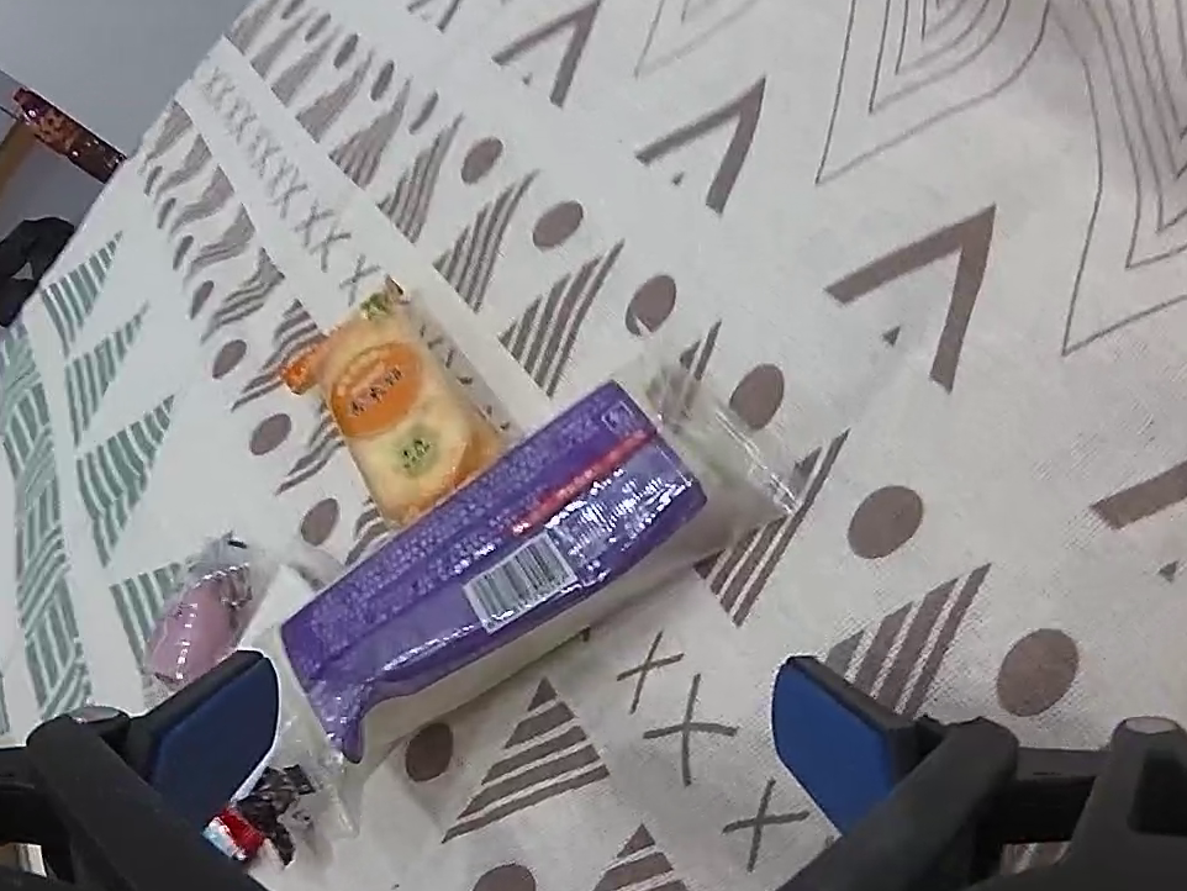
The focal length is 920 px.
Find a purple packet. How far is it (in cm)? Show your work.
Pixel: (576, 507)
Edge pixels: (312, 709), (673, 449)
Apparent size = √((673 - 312)² + (709 - 449)²) = 445 px
True size ≈ 9.8 cm
Depth = focal length × true size / apparent size = 920 × 9.8 / 445 = 20.3 cm
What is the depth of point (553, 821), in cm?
19.9
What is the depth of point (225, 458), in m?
0.33
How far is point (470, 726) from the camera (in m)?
0.22
